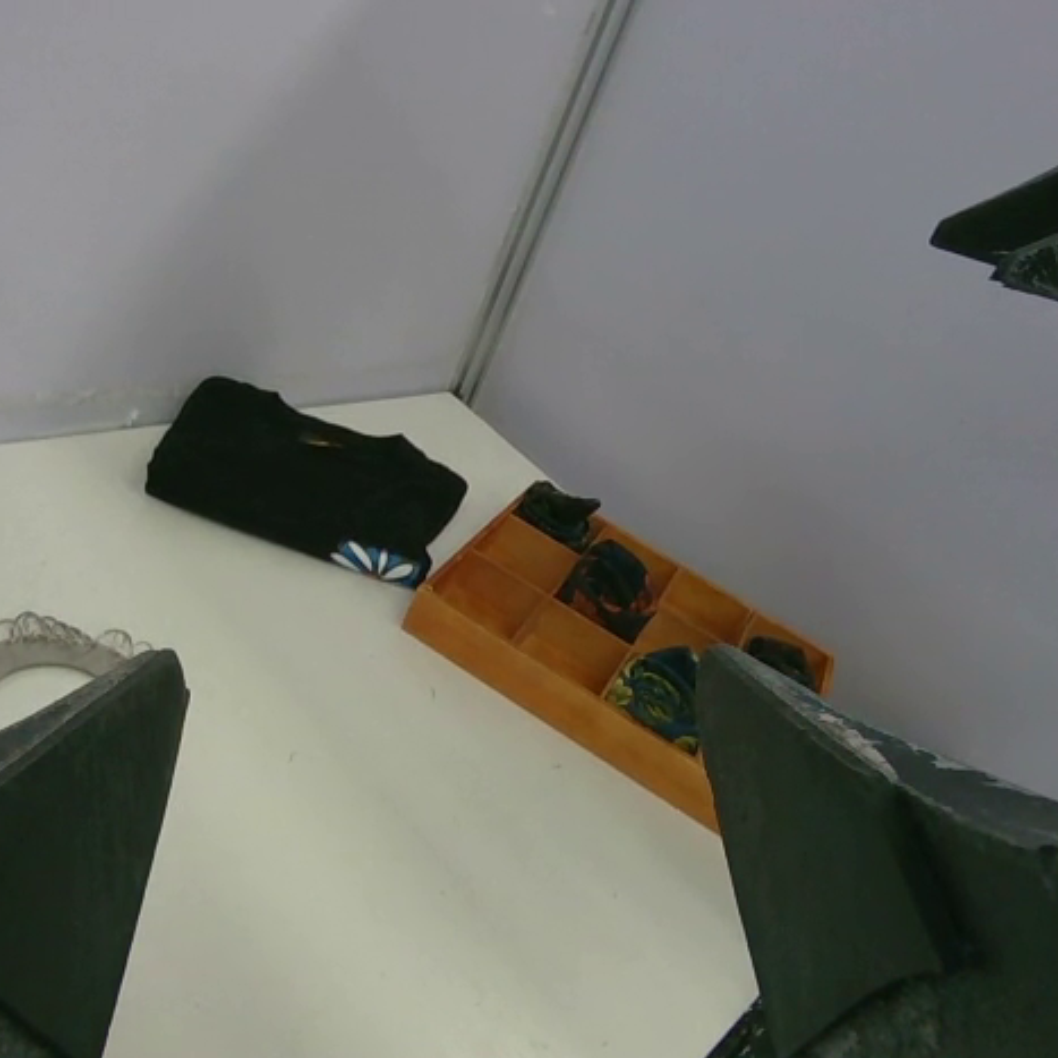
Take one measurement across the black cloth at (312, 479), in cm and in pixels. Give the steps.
True size ≈ 26.6 cm
Opposite edges: (170, 430), (442, 525)
Size in the image = √((442 - 170)² + (525 - 430)²) = 288 px
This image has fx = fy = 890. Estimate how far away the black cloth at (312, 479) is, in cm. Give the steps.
Depth = focal length · true size / size in the image = 890 · 26.6 / 288 = 82.2 cm
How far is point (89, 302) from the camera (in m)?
0.76
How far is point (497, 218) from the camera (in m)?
1.03
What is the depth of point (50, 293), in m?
0.73
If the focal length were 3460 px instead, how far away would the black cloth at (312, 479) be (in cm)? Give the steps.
Depth = focal length · true size / size in the image = 3460 · 26.6 / 288 = 319.6 cm
